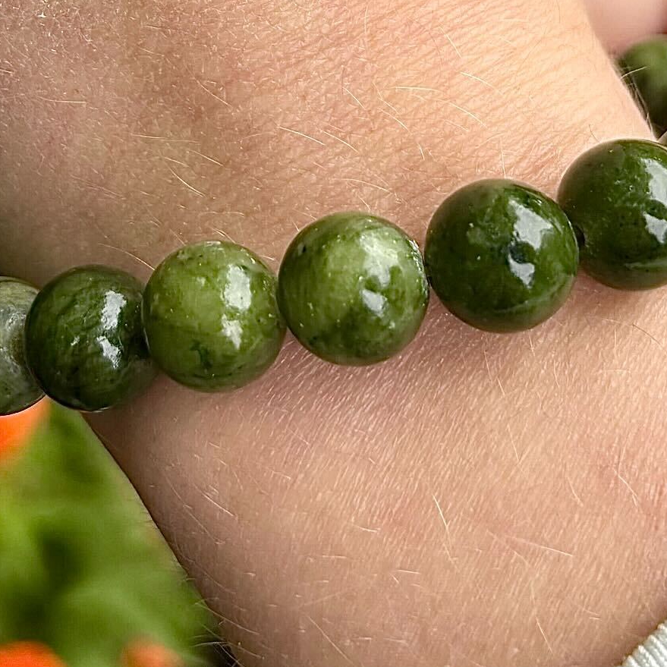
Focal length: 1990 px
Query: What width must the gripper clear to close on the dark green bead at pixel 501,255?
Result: 1.0cm.
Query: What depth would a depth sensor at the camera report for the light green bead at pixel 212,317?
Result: 13.4cm.
